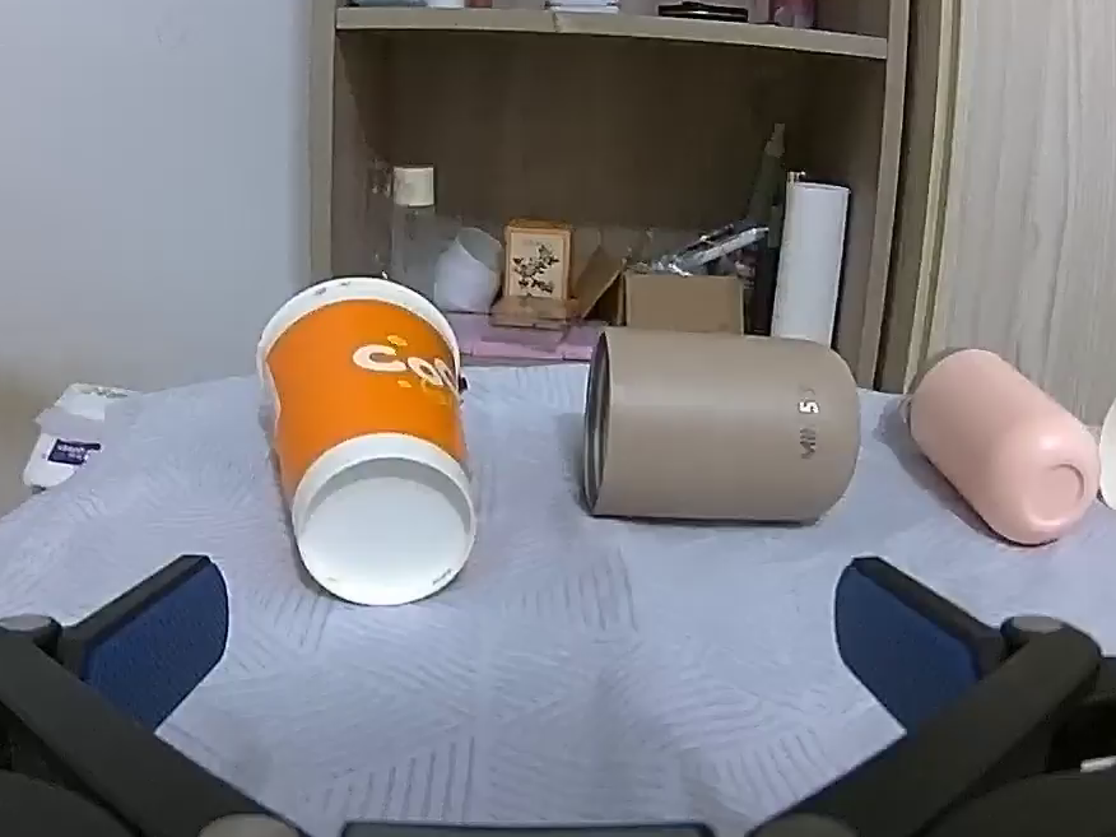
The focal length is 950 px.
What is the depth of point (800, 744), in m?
0.24
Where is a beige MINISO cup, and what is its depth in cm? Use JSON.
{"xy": [711, 427], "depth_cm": 35.2}
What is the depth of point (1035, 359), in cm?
72.7
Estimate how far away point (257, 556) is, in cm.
33.2
